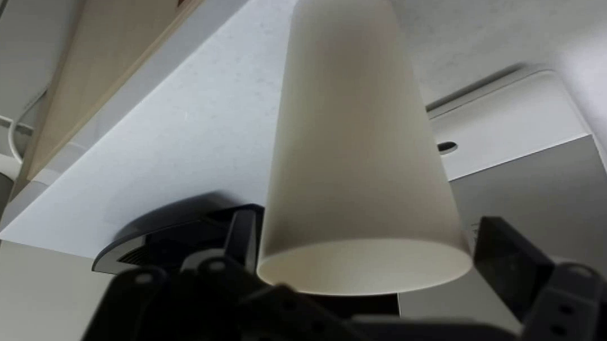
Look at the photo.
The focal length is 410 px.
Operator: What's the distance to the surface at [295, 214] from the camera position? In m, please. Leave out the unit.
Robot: 0.150
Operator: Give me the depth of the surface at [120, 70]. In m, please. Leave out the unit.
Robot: 0.436
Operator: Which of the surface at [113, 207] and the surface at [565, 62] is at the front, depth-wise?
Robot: surface at [565, 62]
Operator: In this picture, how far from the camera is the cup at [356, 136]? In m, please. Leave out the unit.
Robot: 0.157
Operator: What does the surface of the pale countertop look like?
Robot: It is whitish with faint grey speckles.
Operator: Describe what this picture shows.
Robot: A plain white cup sits between the black fingers of a gripper, with a tilted view of a pale counter and other objects behind it.
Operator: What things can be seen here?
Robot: White cup, black gripper fingers, pale countertop, dark curved object, white and grey object, wooden panel
